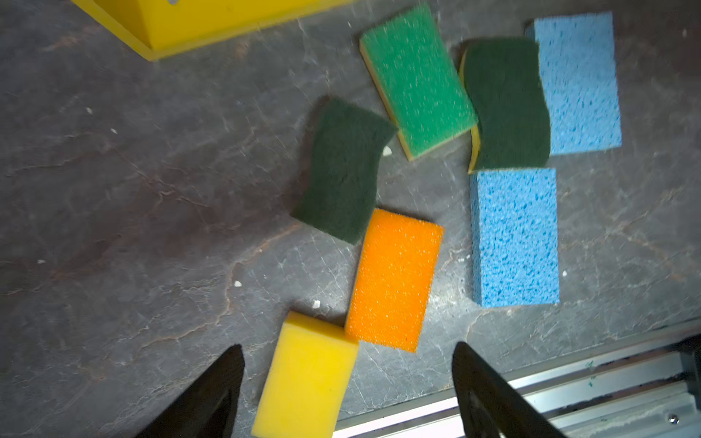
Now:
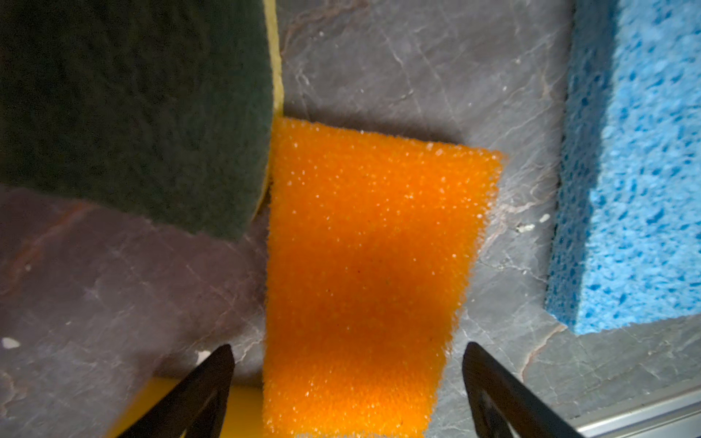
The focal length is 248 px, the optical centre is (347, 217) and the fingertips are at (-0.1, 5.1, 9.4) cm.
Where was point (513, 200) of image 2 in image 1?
[454, 247]
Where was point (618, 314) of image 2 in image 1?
[499, 299]
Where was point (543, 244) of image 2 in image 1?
[469, 268]
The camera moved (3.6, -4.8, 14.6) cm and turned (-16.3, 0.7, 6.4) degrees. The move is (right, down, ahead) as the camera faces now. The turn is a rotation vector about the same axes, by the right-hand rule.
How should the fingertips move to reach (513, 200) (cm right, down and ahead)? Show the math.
Match in image 1: (454, 247)
Lens distortion: small
Corrected for the turn = (454, 247) rotated by (16.3, -0.7, -6.4) degrees = (450, 164)
Shift in x = 450 - 513 = -63 px
Pixels from centre = 450 - 347 = 103 px
Depth = (focal length · move right - pixels from centre · move ahead) / shift = (248 · 3.6 - 103 · 14.6) / (-63) = (892.8 - 1503.8) / (-63) = -611 / (-63) = 9.7 cm
Right of the camera = (x - centre x) · depth / focal length = (513 - 347) · 9.7 / 248 = 6.5 cm
Down from the camera = (y - centre y) · depth / focal length = (200 - 217) · 9.7 / 248 = -0.7 cm
Offset = (right, down, depth) - fingertips = (6.5, -0.7, 9.7) - (-0.1, 5.1, 9.4) = (6.6, -5.8, 0.3) cm
Between the fingers? no
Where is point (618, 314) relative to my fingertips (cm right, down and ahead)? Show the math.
Match in image 1: (499, 299)
Lens distortion: small
Corrected for the turn = (499, 299) rotated by (16.3, -0.7, -6.4) degrees = (493, 209)
Shift in x = 493 - 618 = -125 px
Pixels from centre = 493 - 347 = 146 px
Depth = (focal length · move right - pixels from centre · move ahead) / shift = (248 · 3.6 - 146 · 14.6) / (-125) = (892.8 - 2131.6) / (-125) = -1238.8 / (-125) = 9.9 cm
Right of the camera ≈ 10.9 cm
Down from the camera ≈ 3.6 cm
Offset = (right, down, depth) - fingertips = (10.9, 3.6, 9.9) - (-0.1, 5.1, 9.4) = (11.0, -1.5, 0.5) cm
Between the fingers? no
